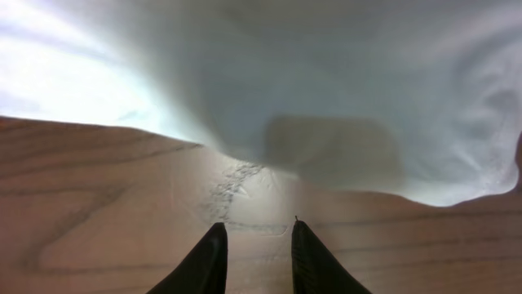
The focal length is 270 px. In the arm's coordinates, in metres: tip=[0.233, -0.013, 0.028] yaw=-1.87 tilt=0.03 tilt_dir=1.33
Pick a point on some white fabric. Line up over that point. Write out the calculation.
White fabric: at (352, 92)
Where the gripper would land: (261, 179)
Gap right in the image ≈ 0.040 m
Gap up in the image ≈ 0.045 m
Image right, in the arm's axes = (cos(yaw), sin(yaw)) = (cos(-1.87), sin(-1.87)) = (-0.295, -0.956)
Image up, in the arm's axes = (-sin(yaw), cos(yaw)) = (0.956, -0.295)
Move = gap right · image right + gap up · image up = 0.040 · (-0.295, -0.956) + 0.045 · (0.956, -0.295) = (0.031, -0.052) m
Target = tip + move = (0.233, -0.013) + (0.031, -0.052) = (0.264, -0.065) m
Length of the move = √(0.031² + (-0.052)²) = 0.061 m
Lined up before moving (within 0.02 m)? 0.061 ≥ 0.02, so no
